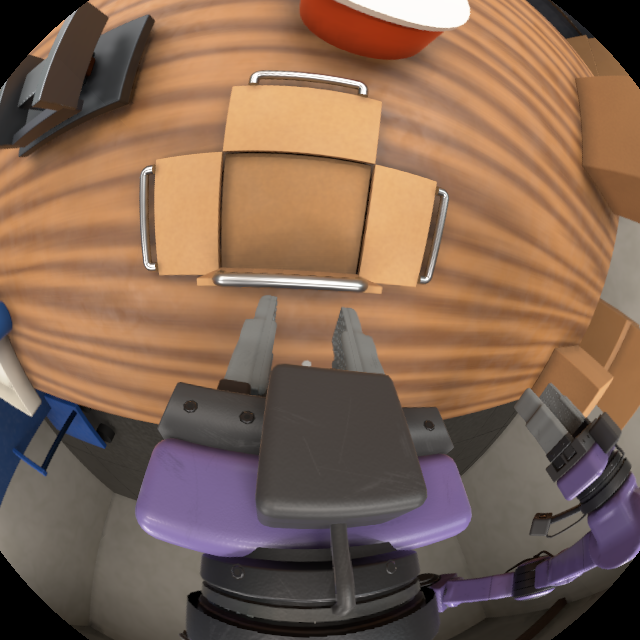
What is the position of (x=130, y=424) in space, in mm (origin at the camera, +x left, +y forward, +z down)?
(1601, 1422, 883)

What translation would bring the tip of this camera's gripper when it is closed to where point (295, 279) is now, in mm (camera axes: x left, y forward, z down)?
(6, -8, -25)

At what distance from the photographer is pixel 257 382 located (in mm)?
88

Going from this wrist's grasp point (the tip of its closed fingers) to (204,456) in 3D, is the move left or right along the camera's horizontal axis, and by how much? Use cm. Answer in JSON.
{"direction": "left", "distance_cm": 2.0}

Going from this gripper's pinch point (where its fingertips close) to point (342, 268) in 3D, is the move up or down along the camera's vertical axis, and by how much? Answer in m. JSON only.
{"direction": "up", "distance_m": 0.053}

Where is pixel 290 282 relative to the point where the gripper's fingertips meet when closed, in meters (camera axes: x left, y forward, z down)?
(0.010, -0.008, -0.023)

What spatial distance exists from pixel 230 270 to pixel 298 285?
0.285 feet

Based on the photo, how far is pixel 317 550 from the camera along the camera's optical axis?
0.03m

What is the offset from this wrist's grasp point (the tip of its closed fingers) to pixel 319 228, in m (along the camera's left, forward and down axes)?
(-0.009, 0.061, -0.088)

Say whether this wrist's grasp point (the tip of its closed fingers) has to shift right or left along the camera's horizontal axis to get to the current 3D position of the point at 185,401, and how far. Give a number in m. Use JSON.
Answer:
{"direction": "left", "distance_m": 0.032}

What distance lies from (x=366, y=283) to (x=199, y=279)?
12.0 cm

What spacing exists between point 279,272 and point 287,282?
0.06 metres

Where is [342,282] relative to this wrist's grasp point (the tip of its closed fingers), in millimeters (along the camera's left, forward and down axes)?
(-24, -3, -24)

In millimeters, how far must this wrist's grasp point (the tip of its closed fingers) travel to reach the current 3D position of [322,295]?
106

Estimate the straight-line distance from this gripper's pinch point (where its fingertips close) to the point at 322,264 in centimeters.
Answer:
9.7

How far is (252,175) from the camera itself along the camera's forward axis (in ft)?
0.61

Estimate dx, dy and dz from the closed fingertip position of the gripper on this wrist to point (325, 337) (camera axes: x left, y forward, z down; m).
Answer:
(-0.016, 0.128, 0.022)

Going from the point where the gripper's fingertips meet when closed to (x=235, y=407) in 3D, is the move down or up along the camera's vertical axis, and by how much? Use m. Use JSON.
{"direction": "down", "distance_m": 0.027}

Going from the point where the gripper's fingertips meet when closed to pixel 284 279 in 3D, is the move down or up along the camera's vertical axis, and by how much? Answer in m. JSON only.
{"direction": "up", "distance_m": 0.025}

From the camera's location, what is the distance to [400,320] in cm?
28.8
